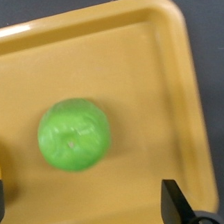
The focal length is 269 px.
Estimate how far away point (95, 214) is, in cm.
32.7
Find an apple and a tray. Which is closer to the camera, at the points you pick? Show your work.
Apple: at (73, 134), depth ≈ 23.1 cm
Tray: at (163, 52), depth ≈ 30.1 cm
Comparison: 23.1 < 30.1
Answer: apple
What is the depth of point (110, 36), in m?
0.304
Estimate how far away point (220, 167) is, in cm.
32.6
